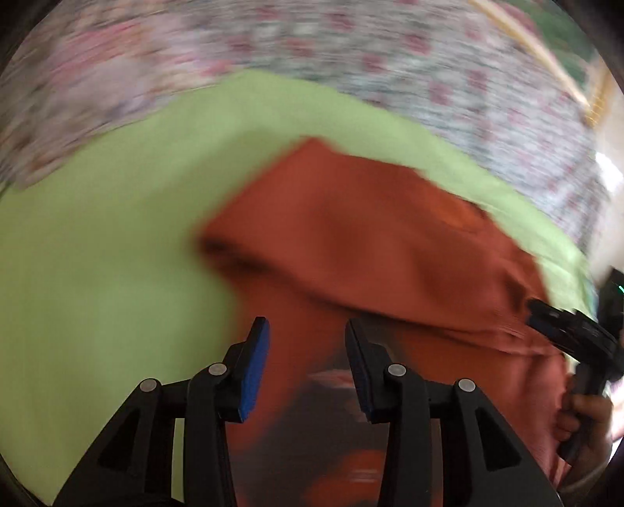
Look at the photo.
Which sits closer to the camera, the spot at pixel x=394, y=67 or the spot at pixel x=452, y=231, in this frame? -> the spot at pixel x=452, y=231
What's the distance to the spot at pixel x=143, y=321 from the camera position? -> about 5.7 inches
Can you estimate how far the spot at pixel x=452, y=231 is from the spot at pixel x=294, y=356? -> about 10.0 inches
Is it the case that the spot at pixel x=294, y=356 is closer to the camera than the spot at pixel x=470, y=232? Reply YES or NO. -> YES
Tell me which of the spot at pixel x=270, y=444 and the spot at pixel x=281, y=70 is more distant from the lens. -> the spot at pixel x=281, y=70
